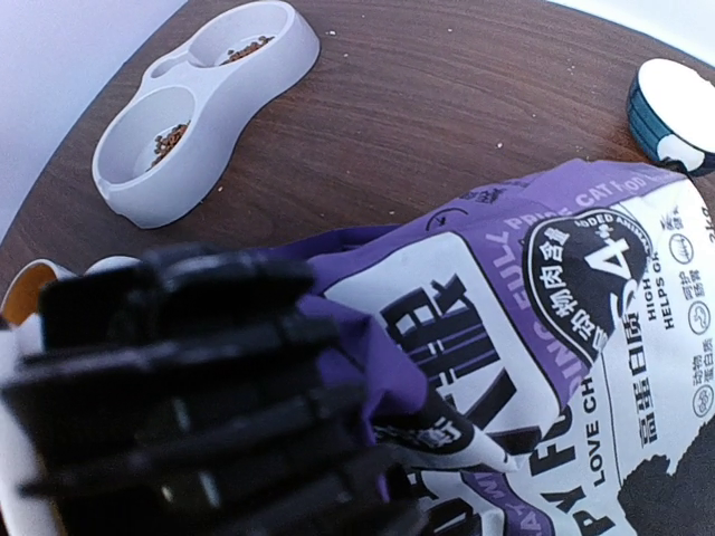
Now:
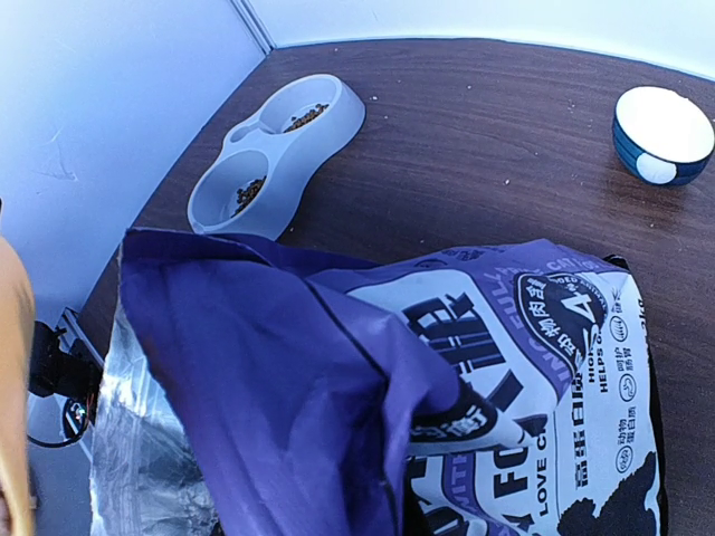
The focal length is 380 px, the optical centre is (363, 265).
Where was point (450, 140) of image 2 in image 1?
[427, 87]
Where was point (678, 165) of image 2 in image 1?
[707, 155]
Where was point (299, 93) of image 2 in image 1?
[241, 21]
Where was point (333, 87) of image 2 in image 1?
[284, 16]
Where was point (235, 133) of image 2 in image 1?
[157, 67]
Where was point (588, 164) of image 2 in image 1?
[593, 136]
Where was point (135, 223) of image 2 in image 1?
[40, 179]
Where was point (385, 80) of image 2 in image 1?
[346, 15]
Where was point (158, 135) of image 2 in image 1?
[71, 73]
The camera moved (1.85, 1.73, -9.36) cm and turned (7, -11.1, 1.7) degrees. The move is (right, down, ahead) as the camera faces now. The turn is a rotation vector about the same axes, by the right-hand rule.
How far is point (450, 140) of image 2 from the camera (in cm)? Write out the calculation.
Same point in image 1: (427, 87)
Lens distortion: too large to triangulate
Estimated depth ~ 43.0 cm
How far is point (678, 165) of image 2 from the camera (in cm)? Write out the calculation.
Same point in image 1: (707, 155)
Lens distortion: too large to triangulate
Estimated depth ~ 24.8 cm
